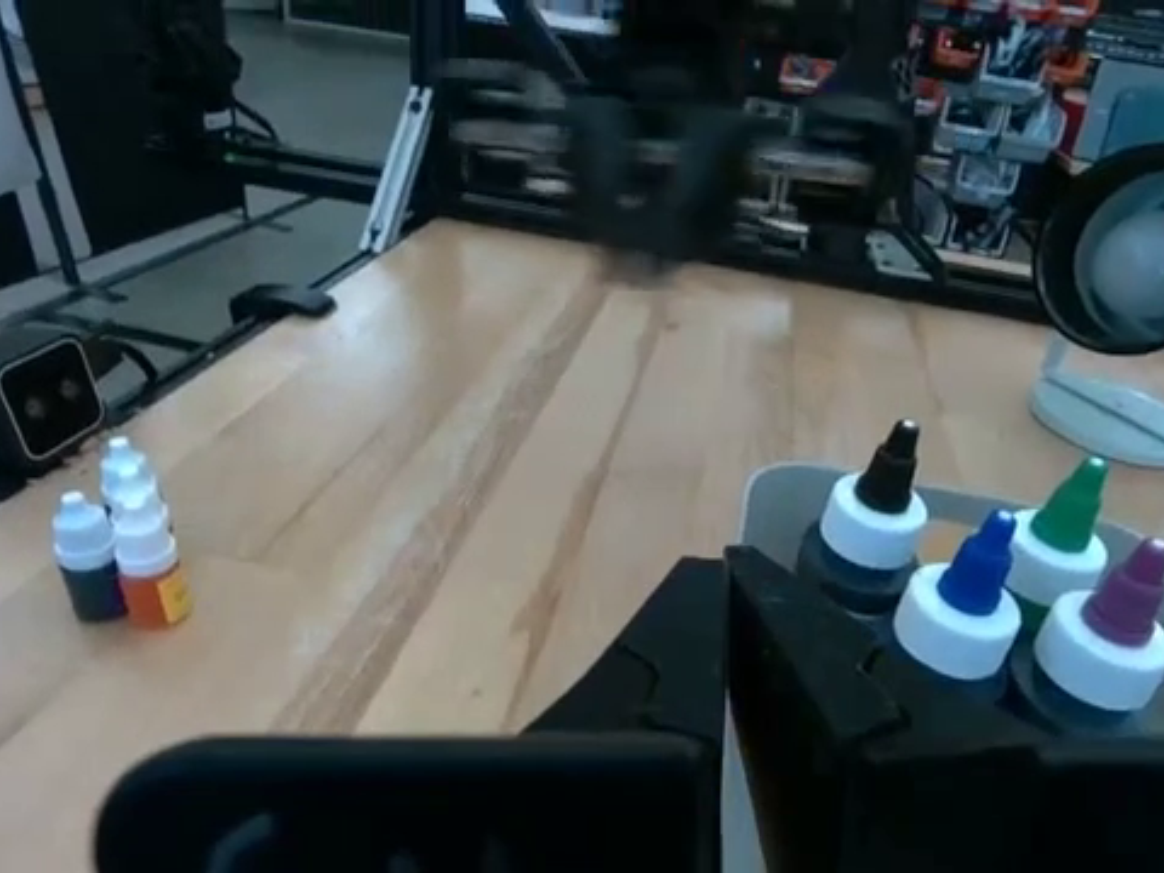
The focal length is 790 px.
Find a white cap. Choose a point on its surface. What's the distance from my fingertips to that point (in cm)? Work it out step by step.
Where the fingertips would meet: at (722, 576), depth ≈ 10.9 cm
White cap: at (78, 525), depth ≈ 25.6 cm
Ahead = object depth - fingertip depth = 25.6 - 10.9 = 14.7 cm
Right of the fingertips ≈ -19.7 cm
Down from the fingertips ≈ 0.9 cm
Straight-line distance = √(ahead² + right² + down²) = √(14.7² + (-19.7)² + 0.9²) = 24.6 cm
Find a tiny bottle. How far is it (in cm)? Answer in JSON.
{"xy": [153, 590], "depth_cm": 26.7}
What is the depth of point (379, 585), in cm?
30.6
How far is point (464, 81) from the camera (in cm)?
32.1
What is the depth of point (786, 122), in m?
0.318
